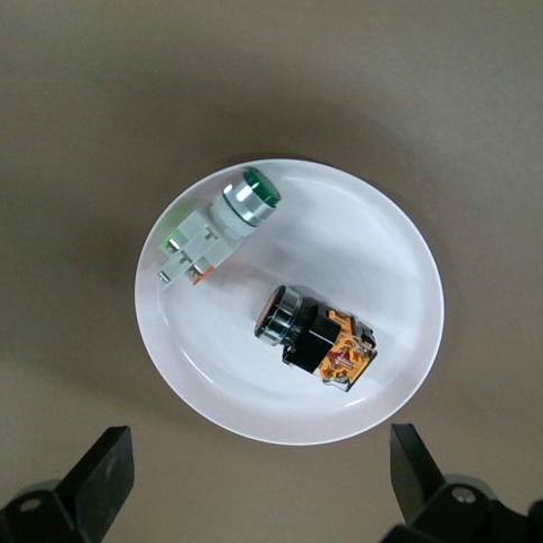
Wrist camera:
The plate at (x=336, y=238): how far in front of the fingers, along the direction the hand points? 10.1cm or so.
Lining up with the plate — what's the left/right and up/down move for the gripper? 3.9cm to the right and 6.9cm up in the gripper's own frame.
